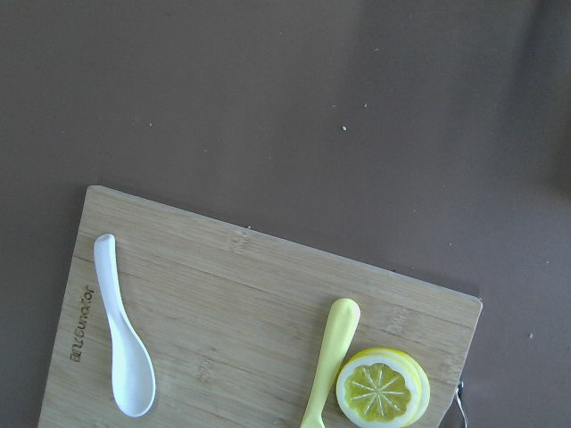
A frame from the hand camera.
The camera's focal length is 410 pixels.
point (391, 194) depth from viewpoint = 31.7 centimeters.
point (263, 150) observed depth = 33.6 centimeters.
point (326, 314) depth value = 31.4 centimeters.
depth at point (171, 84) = 35.0 centimeters.
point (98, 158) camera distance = 36.8 centimeters.
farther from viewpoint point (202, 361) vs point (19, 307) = Point (19, 307).
